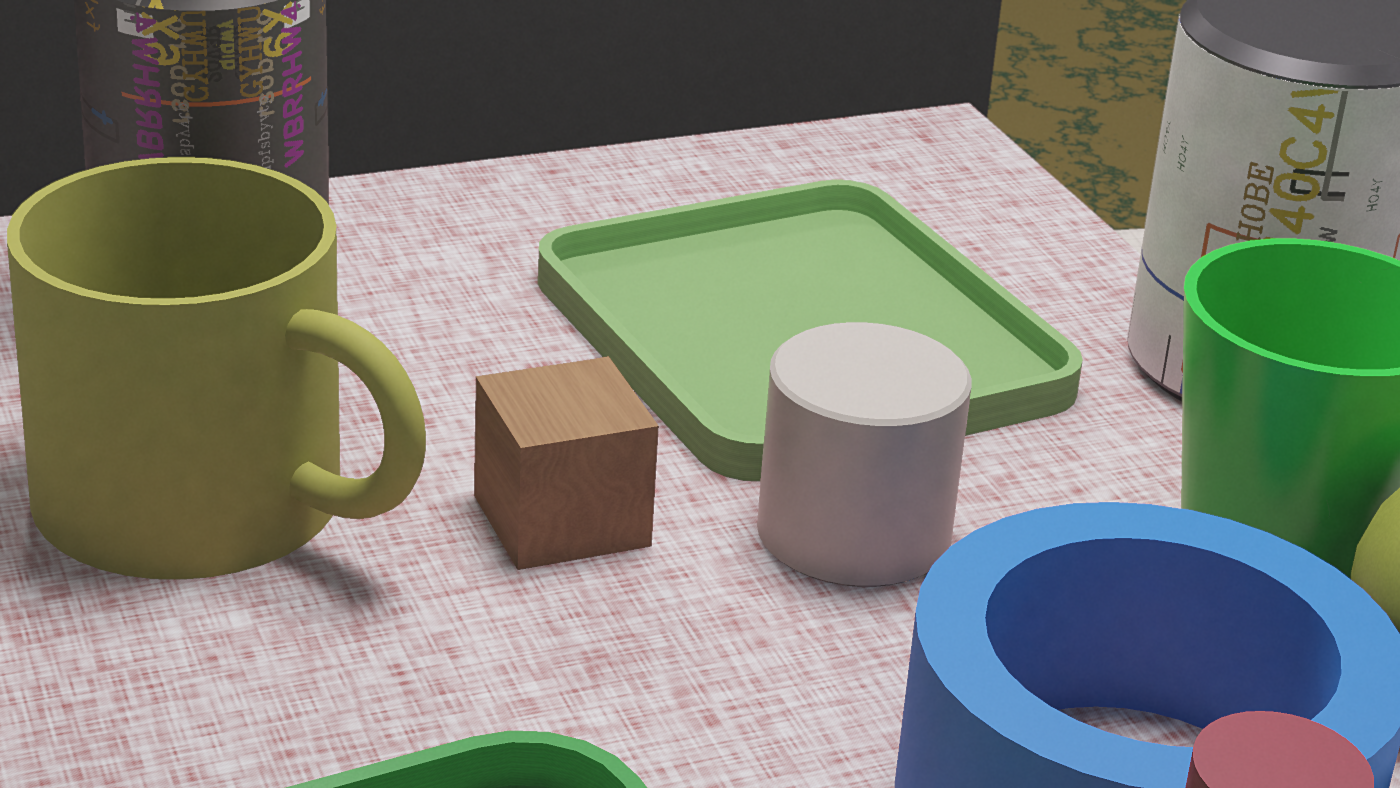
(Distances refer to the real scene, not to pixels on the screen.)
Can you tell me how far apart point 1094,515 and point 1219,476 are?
57 mm

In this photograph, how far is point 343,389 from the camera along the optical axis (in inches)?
28.22

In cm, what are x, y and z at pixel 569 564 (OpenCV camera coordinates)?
(-3.3, 4.3, 65.0)

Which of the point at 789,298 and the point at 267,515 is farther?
the point at 789,298

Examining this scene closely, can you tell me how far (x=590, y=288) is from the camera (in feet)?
2.525

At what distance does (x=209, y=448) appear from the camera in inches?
24.30

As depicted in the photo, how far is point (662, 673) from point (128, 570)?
13.5 centimetres

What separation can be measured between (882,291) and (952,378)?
0.456 feet

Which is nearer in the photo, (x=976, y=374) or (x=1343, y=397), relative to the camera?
(x=1343, y=397)

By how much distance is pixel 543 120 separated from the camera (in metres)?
1.071

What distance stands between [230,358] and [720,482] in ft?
0.472

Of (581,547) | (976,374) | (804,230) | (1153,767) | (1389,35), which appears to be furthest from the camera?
(804,230)

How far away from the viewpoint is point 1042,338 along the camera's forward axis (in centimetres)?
74.6

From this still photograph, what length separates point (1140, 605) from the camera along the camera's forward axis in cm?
59.6

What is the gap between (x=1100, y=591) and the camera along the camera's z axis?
59.4cm

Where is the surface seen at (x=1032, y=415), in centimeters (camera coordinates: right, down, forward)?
(9.3, 0.6, 72.3)

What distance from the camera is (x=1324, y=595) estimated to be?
22.50 inches
